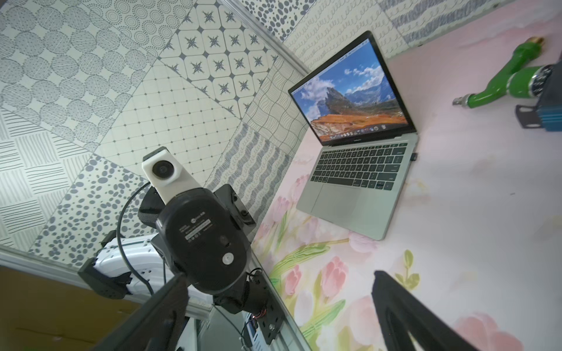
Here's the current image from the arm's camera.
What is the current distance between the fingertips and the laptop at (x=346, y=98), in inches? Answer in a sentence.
That's about 17.5 inches.
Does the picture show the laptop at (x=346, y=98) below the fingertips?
No.
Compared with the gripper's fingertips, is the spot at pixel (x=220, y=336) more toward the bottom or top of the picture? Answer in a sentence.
The spot at pixel (x=220, y=336) is nearer the bottom of the picture than the gripper's fingertips.
